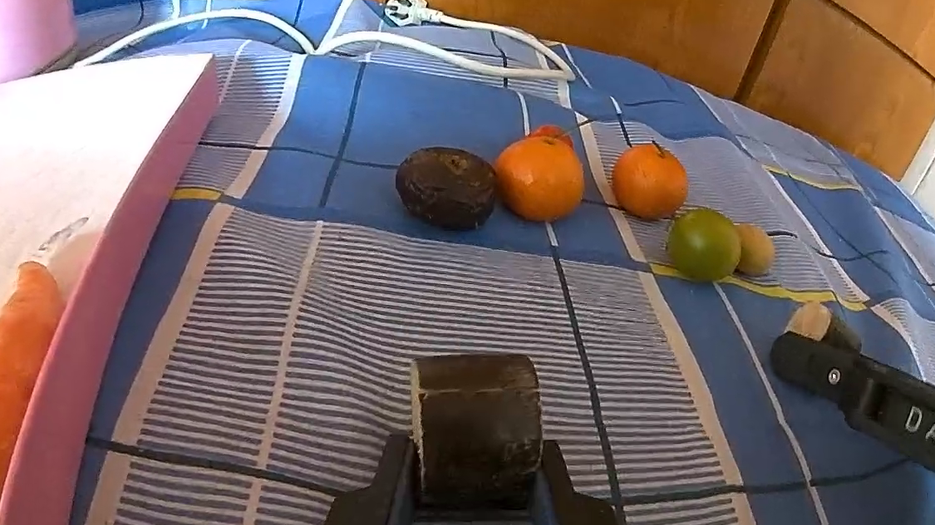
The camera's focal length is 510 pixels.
Suppose the robot picks up the green fruit at column 702, row 240, then the dark round fruit at column 448, row 188. Which way does its hand move between the picks, left or right?
Left
Suppose I mirror this picture across its vertical axis. Would the green fruit at column 702, row 240 then appear on the right or left?
Left
